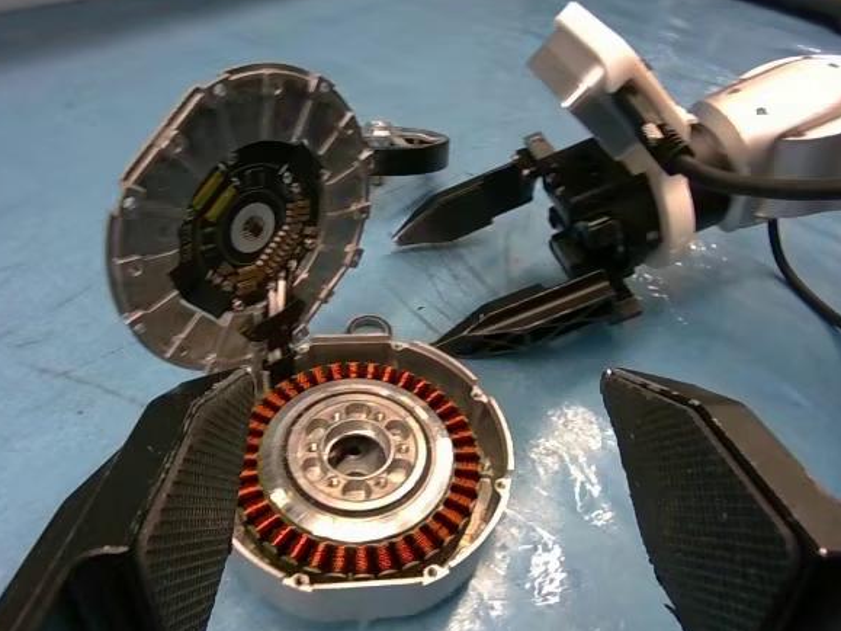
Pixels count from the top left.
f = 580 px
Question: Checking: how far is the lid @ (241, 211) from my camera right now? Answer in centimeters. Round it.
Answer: Its depth is about 15 centimeters.

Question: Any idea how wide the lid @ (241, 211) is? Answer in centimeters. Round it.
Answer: roughly 8 centimeters

